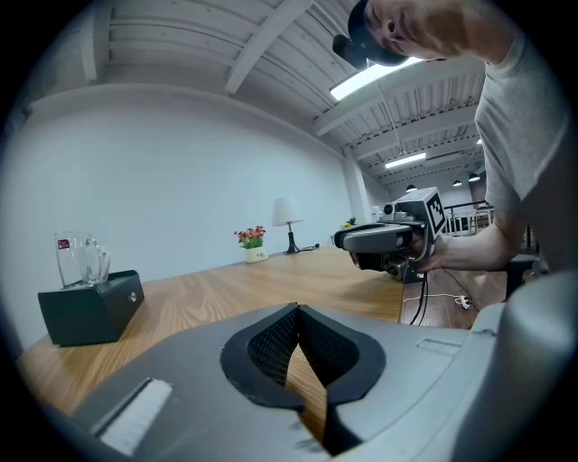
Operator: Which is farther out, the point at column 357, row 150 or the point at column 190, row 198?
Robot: The point at column 357, row 150.
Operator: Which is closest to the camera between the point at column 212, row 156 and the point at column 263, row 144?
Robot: The point at column 212, row 156.
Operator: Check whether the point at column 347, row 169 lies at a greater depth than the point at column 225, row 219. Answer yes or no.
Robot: Yes.
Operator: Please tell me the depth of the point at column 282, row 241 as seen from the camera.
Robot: 1.62 meters.
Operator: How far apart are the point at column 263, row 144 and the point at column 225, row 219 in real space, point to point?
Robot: 1.06 meters.
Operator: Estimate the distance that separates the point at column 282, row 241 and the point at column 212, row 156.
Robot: 1.19 meters.
